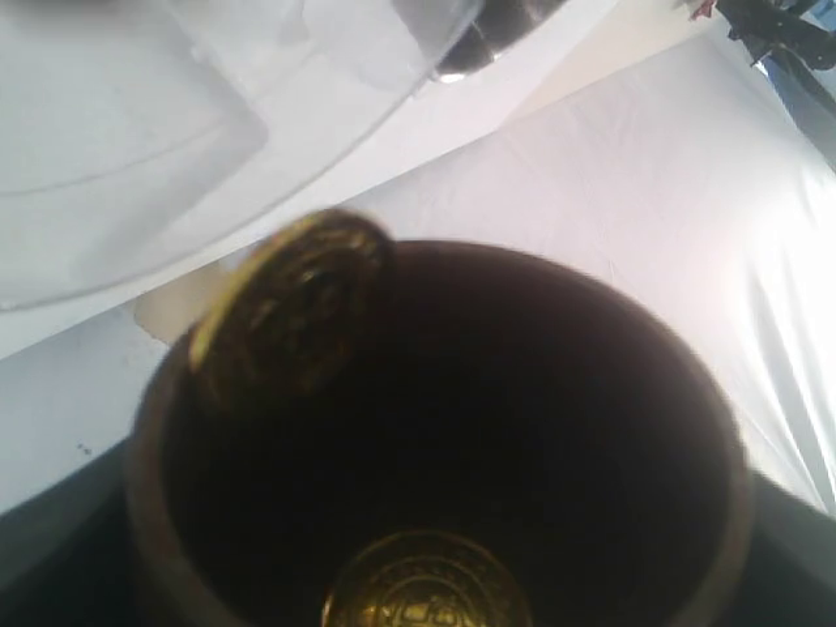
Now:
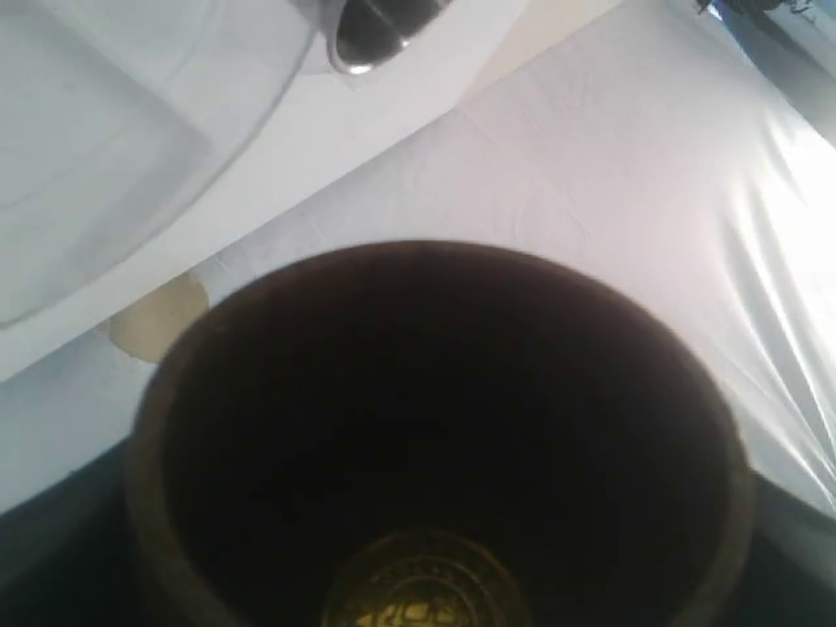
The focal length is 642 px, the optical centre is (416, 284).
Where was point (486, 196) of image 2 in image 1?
[517, 221]
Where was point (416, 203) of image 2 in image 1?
[447, 218]
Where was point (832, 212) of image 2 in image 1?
out of view
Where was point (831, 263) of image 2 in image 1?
out of view
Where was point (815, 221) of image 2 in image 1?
out of view
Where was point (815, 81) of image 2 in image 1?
out of view
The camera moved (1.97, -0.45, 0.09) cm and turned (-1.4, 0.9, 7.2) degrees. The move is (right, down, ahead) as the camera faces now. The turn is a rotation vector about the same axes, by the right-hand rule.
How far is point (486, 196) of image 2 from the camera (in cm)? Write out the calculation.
In image 1: (517, 221)
Lens distortion: small
Corrected for the turn = (517, 221) rotated by (1.4, -0.9, -7.2) degrees = (497, 194)
Parallax in x = 497 - 486 = 11 px
Pixels from centre = 497 - 416 = 81 px
Depth = (focal length · move right - pixels from centre · move ahead) / parallax = (642 · 1.97 - 81 · 0.09) / 11 = (1264.74 - 7.29) / 11 = 1257.45 / 11 = 114.3 cm
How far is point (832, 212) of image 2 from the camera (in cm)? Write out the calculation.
In image 1: out of view, so can't triangulate
Depth by eye ≈ 127.7 cm
